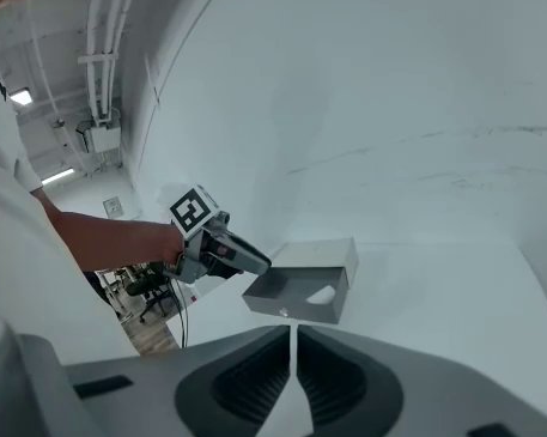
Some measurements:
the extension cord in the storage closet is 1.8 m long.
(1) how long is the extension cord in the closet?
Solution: 1.8 m
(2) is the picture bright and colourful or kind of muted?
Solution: it's pretty muted, with a cool greyish tint over everything.
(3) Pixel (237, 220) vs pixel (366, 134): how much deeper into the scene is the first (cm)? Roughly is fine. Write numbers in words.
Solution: fifty-two centimetres
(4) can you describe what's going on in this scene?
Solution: someone's arm reaches in from the left, holding a grey handheld device with a black and white square marker on it, next to an open box on a white table. the camera's own gripper is at the bottom, and behind the person there's a room with an office chair, ceiling lights and exposed pipes.
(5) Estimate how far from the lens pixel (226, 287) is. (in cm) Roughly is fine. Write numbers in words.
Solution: fifty-three centimetres
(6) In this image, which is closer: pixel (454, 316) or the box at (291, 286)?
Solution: pixel (454, 316)
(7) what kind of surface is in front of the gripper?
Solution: it's a plain white tabletop up against a white wall.
